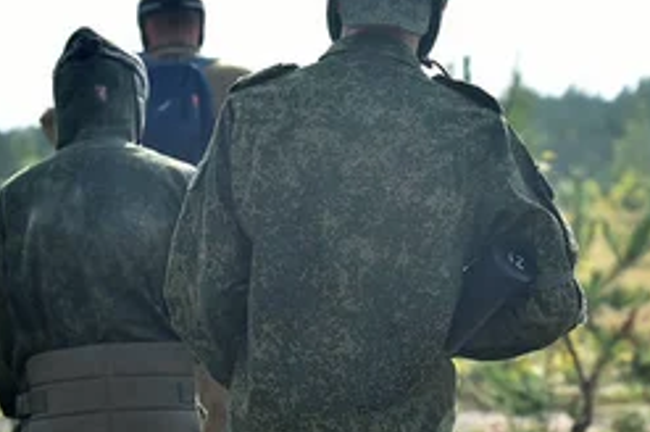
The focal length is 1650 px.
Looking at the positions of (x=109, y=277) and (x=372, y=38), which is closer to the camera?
(x=372, y=38)

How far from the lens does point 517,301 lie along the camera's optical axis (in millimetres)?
3365

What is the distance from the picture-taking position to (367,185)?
11.1ft

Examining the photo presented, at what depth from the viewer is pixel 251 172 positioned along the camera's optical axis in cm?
346

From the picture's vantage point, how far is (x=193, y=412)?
4.17m

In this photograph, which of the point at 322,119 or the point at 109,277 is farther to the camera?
the point at 109,277

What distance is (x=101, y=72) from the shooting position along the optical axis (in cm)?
435

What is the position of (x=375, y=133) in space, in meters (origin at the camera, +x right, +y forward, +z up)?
(0.10, 3.40, 0.17)

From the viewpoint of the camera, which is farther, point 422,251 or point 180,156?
point 180,156

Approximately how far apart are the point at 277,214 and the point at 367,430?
481mm

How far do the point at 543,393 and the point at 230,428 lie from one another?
6.66 meters

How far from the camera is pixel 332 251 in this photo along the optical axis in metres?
3.37

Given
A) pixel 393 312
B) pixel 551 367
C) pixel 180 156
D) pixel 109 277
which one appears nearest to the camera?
pixel 393 312

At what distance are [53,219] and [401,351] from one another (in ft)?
3.98

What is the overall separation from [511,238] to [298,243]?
433 millimetres

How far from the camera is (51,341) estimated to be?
4.18 meters

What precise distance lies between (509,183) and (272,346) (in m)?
0.59

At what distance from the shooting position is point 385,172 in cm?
338

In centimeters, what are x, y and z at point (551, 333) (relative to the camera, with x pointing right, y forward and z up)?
(46, 335, -24)

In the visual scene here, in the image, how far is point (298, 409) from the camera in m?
3.37

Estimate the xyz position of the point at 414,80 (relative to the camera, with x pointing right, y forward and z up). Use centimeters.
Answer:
(19, 345, 28)

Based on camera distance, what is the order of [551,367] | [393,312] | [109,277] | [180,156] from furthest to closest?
[551,367]
[180,156]
[109,277]
[393,312]

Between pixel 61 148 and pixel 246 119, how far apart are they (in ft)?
3.32
